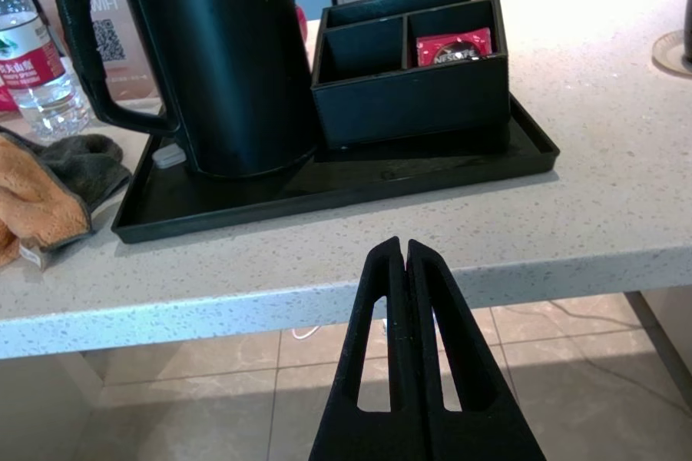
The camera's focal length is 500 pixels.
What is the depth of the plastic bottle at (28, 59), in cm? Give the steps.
Actual size ≈ 6.6 cm
Opposite edges: (1, 75), (55, 45)
Apparent size = √((55 - 1)² + (75 - 45)²) = 62 px
Depth = focal length × actual size / apparent size = 500 × 6.6 / 62 = 53.2 cm
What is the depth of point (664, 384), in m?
1.176
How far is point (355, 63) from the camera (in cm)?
49.6
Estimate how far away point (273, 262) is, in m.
0.376
